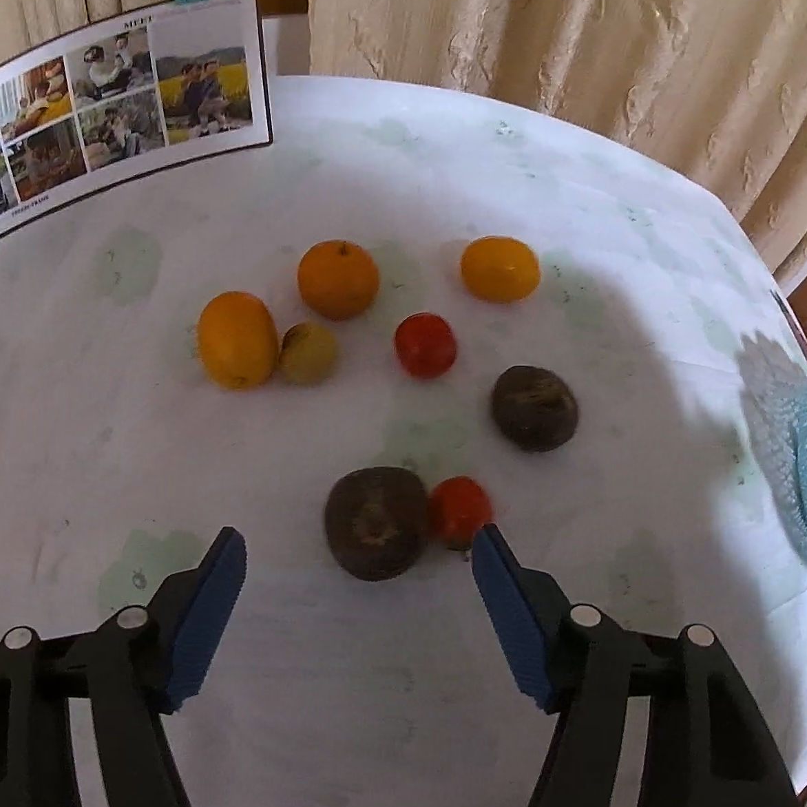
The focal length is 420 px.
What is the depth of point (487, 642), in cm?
14.6
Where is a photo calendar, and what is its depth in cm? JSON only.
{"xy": [95, 113], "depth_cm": 20.2}
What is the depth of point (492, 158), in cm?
29.5
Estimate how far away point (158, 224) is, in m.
0.231
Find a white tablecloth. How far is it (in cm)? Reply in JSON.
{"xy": [363, 657], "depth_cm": 14.1}
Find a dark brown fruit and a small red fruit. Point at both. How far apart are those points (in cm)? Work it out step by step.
Dark brown fruit: pixel (375, 521), depth ≈ 14.0 cm
Small red fruit: pixel (458, 511), depth ≈ 14.8 cm
Gap in the image plane ≈ 3.0 cm
Depth gap = 14.8 - 14.0 = 0.8 cm
Straight-line distance = √(gap in the image plane² + depth gap²) = √(3.0² + 0.8²) = 3.1 cm
